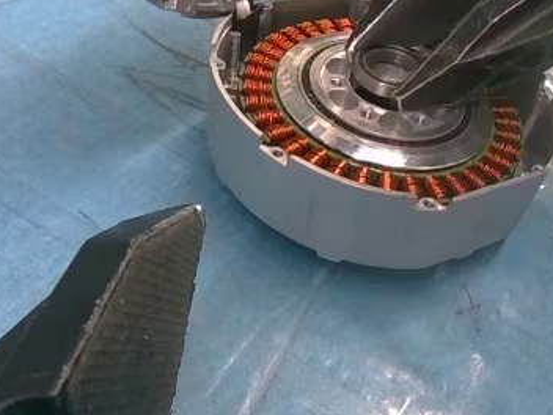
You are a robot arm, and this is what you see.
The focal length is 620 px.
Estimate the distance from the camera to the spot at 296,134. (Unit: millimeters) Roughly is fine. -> 141
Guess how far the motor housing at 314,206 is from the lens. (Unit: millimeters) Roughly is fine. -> 131
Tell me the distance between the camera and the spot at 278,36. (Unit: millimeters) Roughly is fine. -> 166
